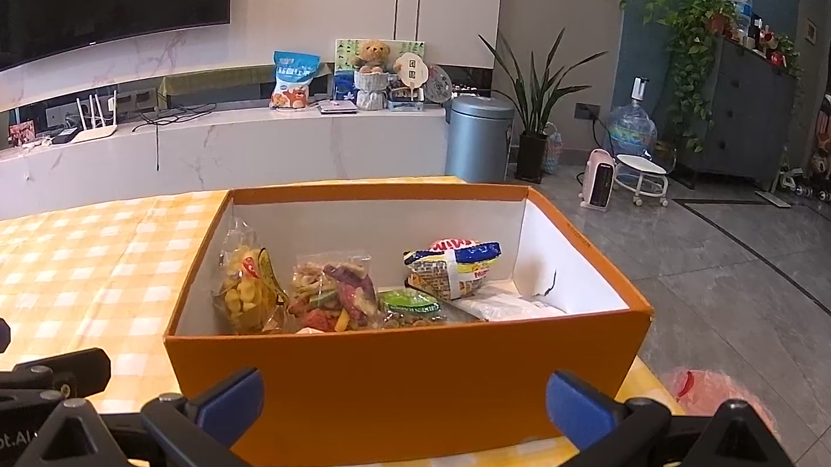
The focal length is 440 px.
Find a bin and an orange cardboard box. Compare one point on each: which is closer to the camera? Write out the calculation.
Bin: pixel (480, 122), depth ≈ 152.4 cm
Orange cardboard box: pixel (451, 390), depth ≈ 25.0 cm
Comparison: 25.0 < 152.4
Closer: orange cardboard box
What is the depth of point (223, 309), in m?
0.297
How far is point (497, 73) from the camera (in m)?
1.888
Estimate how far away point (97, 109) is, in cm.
144.5
